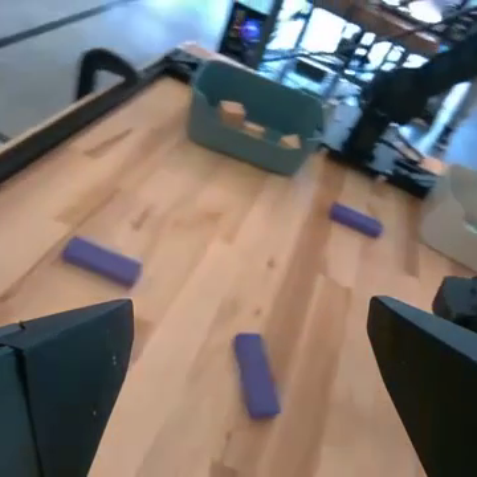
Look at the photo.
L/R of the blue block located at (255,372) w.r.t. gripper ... right
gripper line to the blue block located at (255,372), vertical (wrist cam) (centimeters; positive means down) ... 18.3
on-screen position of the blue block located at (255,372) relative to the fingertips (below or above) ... below
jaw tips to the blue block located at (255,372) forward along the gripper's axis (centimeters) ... 22.2
